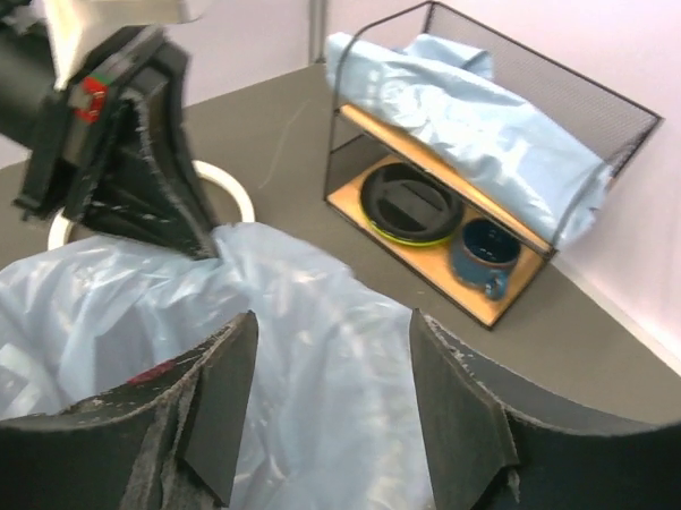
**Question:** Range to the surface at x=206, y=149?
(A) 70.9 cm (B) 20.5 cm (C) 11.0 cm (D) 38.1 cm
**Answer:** A

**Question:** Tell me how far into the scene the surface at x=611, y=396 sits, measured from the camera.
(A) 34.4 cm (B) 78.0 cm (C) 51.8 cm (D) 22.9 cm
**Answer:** C

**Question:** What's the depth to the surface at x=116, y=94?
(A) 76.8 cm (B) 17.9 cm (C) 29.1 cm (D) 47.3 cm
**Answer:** B

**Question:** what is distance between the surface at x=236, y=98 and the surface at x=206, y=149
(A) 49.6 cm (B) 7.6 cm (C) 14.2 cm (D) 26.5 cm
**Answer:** C

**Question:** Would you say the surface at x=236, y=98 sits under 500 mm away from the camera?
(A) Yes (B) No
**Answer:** B

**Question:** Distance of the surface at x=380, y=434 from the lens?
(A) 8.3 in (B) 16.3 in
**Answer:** A

